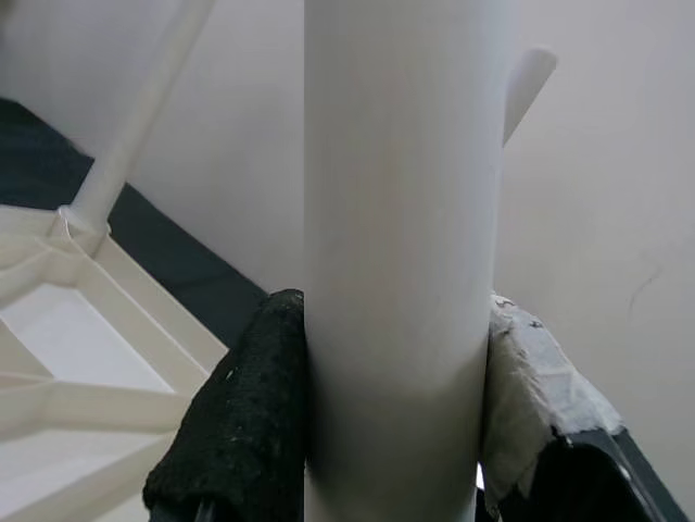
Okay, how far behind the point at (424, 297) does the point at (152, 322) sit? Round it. ~35 cm
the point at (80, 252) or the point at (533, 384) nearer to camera The point at (533, 384)
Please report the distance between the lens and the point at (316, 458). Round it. ~8 cm
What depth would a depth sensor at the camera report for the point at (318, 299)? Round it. ~7 cm
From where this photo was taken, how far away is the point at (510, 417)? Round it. ~6 cm
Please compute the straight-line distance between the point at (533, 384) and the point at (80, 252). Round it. ~50 cm
